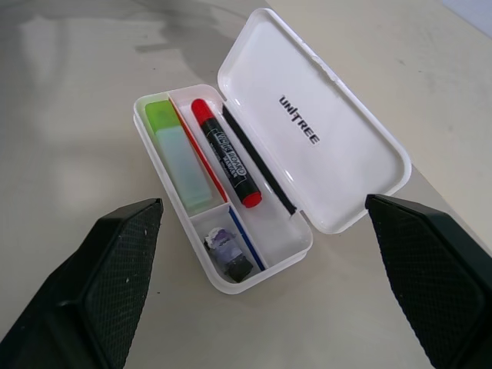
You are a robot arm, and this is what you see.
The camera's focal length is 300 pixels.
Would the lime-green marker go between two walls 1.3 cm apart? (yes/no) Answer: No.
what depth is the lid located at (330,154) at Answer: ~24.7 cm.
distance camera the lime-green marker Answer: ~26.2 cm.
